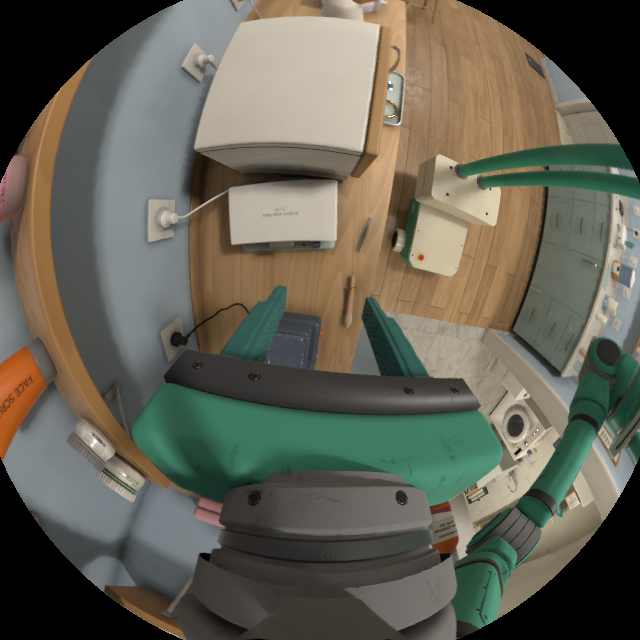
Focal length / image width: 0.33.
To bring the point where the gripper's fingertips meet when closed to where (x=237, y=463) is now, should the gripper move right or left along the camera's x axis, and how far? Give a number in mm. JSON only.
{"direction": "left", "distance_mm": 26}

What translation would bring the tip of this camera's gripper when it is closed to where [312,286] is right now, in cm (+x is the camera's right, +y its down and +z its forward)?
(-2.4, -6.7, 31.5)

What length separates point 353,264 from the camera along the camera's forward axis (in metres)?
0.496

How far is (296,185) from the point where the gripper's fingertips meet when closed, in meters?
0.276

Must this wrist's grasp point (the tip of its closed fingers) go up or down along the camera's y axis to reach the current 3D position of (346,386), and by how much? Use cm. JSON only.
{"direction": "down", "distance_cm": 4.2}

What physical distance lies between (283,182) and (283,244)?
0.415ft

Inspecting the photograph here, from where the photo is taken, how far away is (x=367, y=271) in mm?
502

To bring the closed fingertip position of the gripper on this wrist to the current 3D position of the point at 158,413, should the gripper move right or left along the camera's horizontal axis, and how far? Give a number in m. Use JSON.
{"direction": "left", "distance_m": 0.054}

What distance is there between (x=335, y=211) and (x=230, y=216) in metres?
0.212

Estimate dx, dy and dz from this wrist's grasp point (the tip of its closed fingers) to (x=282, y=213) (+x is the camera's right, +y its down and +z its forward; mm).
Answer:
(-78, -188, 157)

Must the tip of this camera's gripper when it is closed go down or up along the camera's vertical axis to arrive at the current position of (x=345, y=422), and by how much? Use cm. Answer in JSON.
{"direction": "down", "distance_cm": 4.8}

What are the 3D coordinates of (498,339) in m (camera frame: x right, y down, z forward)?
(1.503, 0.164, 1.312)

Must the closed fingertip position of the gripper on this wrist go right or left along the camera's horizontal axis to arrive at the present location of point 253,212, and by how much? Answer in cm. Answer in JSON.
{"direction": "left", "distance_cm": 13.7}

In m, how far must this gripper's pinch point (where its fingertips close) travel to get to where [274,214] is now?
0.262

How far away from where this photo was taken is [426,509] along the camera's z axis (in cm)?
3.2

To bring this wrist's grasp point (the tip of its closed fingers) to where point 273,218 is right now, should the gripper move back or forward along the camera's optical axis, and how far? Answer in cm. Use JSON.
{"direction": "forward", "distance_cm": 16.2}

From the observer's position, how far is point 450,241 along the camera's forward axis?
39.12 inches

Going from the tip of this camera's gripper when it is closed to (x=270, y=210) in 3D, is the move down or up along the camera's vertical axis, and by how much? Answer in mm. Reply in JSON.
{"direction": "up", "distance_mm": 195}

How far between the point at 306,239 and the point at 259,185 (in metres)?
0.147

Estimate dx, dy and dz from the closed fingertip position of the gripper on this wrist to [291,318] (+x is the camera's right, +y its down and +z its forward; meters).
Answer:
(-0.075, 0.014, 0.303)
